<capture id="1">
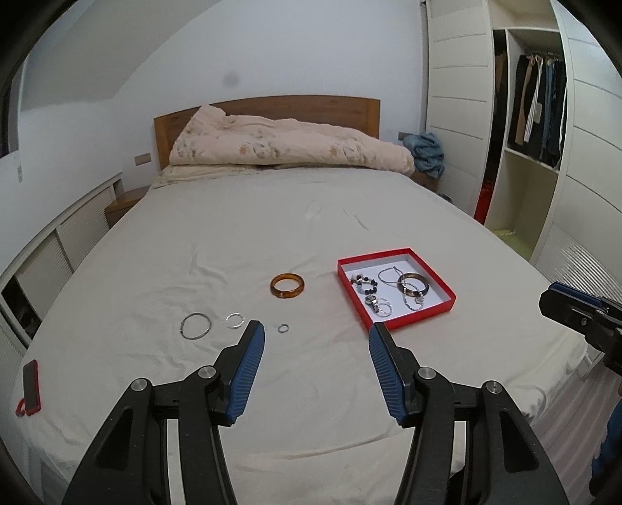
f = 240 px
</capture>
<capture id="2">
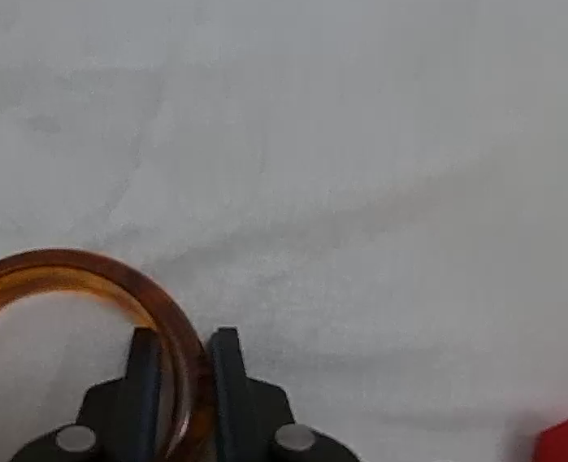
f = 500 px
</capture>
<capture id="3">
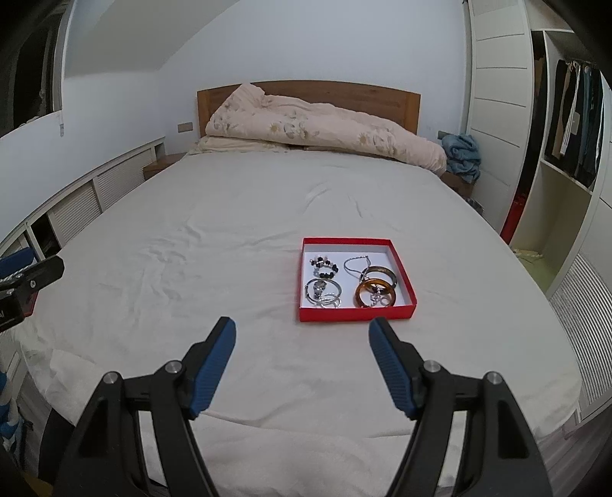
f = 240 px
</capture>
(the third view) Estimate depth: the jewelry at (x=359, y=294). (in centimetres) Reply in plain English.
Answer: Its depth is about 41.8 cm.
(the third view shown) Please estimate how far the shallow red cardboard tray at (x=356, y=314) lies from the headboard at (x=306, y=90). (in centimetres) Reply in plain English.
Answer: It's about 177.7 cm.
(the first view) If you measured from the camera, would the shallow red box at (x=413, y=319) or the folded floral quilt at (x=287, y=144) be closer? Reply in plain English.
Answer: The shallow red box.
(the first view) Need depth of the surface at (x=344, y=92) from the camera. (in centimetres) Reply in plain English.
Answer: Depth: 156.1 cm.
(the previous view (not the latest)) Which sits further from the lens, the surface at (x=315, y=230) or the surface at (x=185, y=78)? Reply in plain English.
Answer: The surface at (x=185, y=78) is more distant.
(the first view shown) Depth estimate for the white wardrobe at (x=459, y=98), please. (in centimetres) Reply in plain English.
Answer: Around 126.8 cm.
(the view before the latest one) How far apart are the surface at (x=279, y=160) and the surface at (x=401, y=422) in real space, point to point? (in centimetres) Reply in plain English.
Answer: Roughly 9.0 cm in a straight line.
